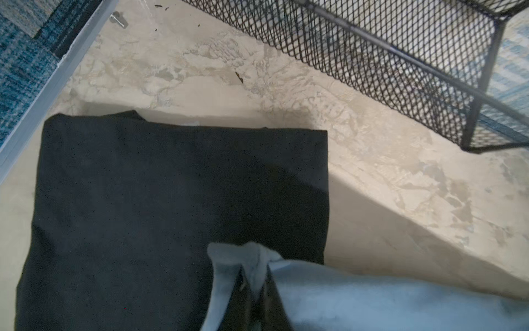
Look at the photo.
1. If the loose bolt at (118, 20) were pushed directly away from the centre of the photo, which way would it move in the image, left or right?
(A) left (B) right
(A)
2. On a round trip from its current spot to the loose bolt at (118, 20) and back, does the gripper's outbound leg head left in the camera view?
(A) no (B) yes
(B)
